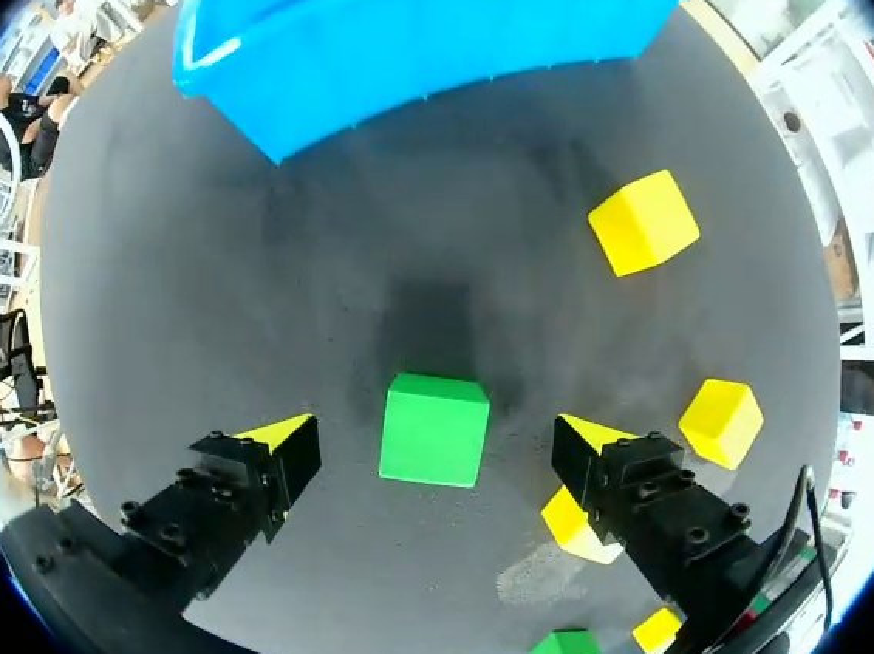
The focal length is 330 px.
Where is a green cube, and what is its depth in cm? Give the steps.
Pixel: (435, 416)
Edge pixels: (383, 423), (483, 437)
Size in pixels = √((483 - 383)² + (437 - 423)²) = 101 px
Actual size ≈ 2.7 cm
Depth = focal length · actual size / size in pixels = 330 · 2.7 / 101 = 8.8 cm
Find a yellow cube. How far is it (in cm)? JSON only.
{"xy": [645, 224], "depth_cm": 9.4}
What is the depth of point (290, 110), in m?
0.094
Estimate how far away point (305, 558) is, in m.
0.109
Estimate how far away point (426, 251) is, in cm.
11.8
